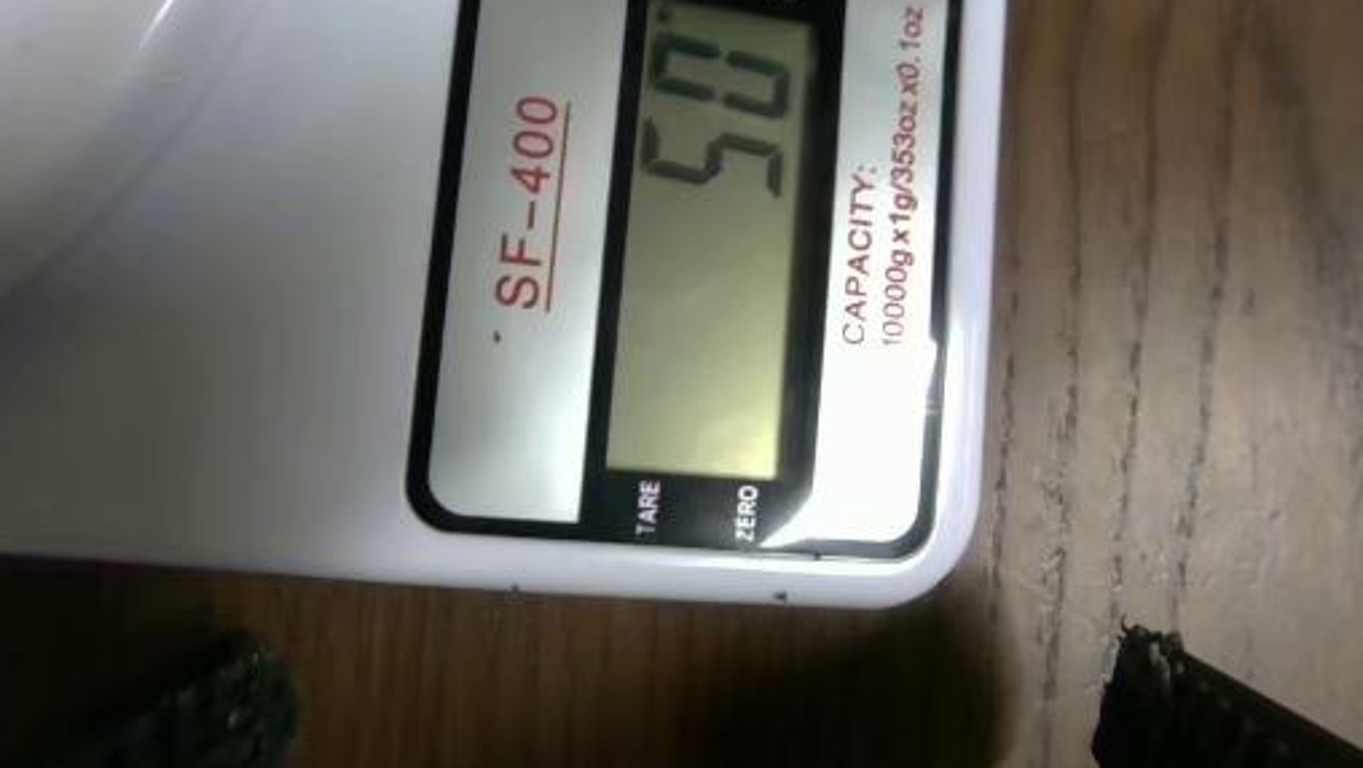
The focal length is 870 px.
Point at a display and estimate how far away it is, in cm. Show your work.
Position in the image: (731, 60)
Edges: (691, 472), (732, 10)
Span in the image = √((732 - 691)² + (472 - 10)²) = 464 px
Physical span ≈ 5.2 cm
Distance from the camera = focal length · physical span / span in the image = 870 · 5.2 / 464 = 9.8 cm
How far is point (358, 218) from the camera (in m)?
0.09
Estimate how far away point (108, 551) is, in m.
0.08
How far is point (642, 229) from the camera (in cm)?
9.4
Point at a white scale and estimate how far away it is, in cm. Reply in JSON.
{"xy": [414, 226], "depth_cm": 9.0}
